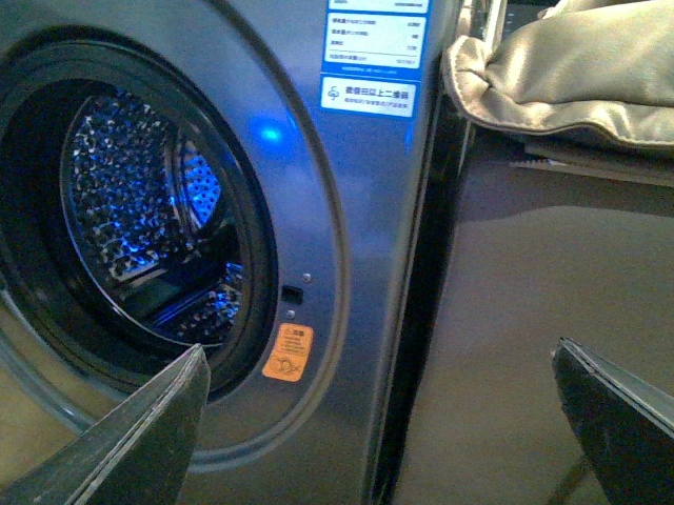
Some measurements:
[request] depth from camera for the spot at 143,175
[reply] About 0.796 m.
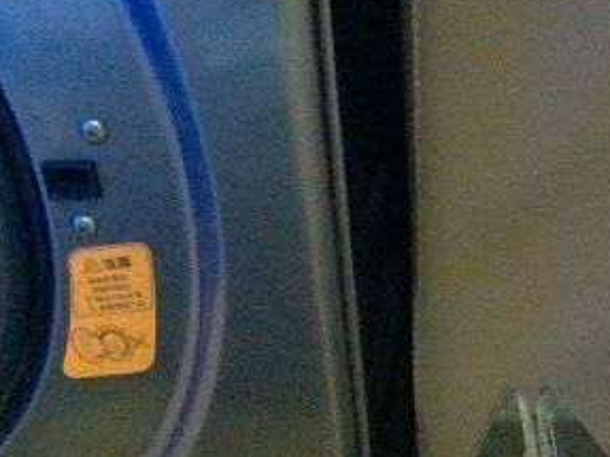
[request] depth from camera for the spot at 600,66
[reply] About 0.273 m.
